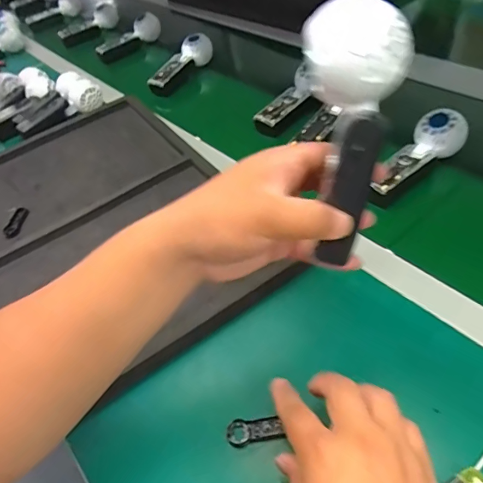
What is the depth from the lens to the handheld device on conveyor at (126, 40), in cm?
104.9
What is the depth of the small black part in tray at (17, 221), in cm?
64.5
